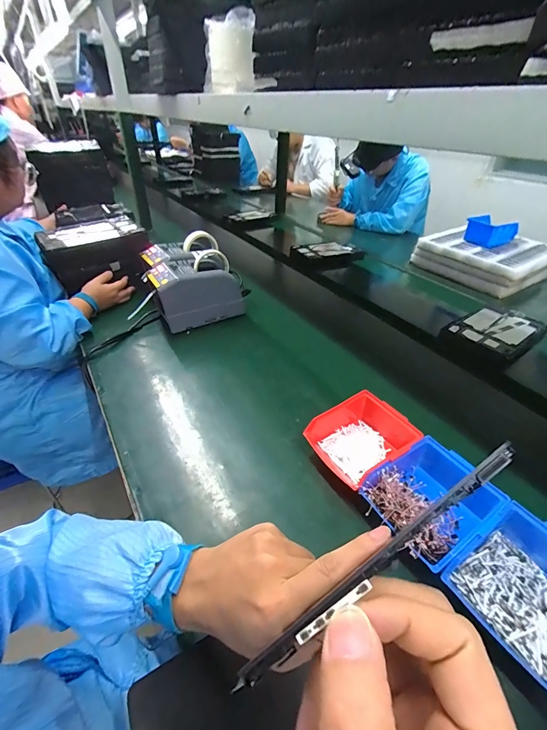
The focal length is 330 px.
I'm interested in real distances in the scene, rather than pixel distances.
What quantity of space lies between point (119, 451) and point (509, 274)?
1080 mm

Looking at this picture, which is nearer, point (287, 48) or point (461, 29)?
point (461, 29)

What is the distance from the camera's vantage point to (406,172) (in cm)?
140.0

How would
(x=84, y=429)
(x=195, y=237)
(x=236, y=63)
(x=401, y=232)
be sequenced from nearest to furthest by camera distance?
(x=236, y=63) → (x=84, y=429) → (x=195, y=237) → (x=401, y=232)

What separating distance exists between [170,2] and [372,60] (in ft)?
1.61

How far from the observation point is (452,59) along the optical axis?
329 millimetres

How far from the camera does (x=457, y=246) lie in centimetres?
109.2

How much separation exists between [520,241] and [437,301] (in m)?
0.32

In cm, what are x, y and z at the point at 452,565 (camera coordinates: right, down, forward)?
(19.5, 21.9, 35.7)

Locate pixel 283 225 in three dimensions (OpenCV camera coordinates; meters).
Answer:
(0.054, -0.741, 1.737)

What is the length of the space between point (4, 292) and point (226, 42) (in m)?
0.67

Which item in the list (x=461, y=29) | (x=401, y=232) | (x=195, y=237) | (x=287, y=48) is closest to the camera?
(x=461, y=29)

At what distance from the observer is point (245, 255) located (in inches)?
59.42

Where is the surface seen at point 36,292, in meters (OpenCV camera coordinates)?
(-0.513, -0.156, 0.708)

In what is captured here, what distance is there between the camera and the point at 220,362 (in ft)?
2.30

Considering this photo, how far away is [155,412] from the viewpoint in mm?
601

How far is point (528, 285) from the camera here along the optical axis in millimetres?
1032

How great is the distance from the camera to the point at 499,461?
0.14 meters

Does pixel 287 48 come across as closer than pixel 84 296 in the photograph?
Yes

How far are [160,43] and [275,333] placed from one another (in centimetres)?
71.2

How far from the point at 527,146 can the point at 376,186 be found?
4.698 feet

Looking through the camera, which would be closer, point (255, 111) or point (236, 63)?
point (255, 111)

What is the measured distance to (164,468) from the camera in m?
0.51
